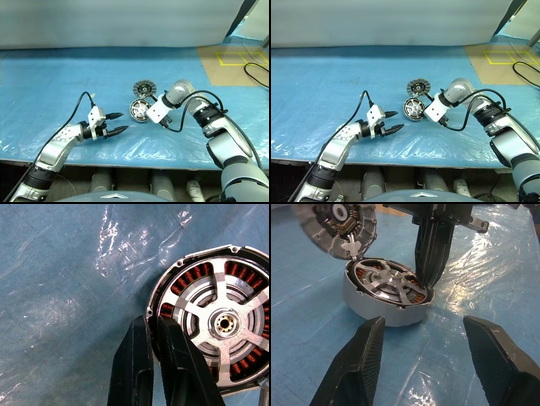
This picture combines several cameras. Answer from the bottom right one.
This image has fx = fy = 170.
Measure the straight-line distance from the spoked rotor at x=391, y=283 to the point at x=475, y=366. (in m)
~0.106 m
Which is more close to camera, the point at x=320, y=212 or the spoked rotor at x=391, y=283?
The point at x=320, y=212 is closest.
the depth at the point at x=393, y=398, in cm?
Around 12.9 cm.
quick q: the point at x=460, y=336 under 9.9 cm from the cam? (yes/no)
no
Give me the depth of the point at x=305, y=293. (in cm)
Maybe 22.0 cm.
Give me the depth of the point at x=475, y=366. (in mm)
About 90 mm.
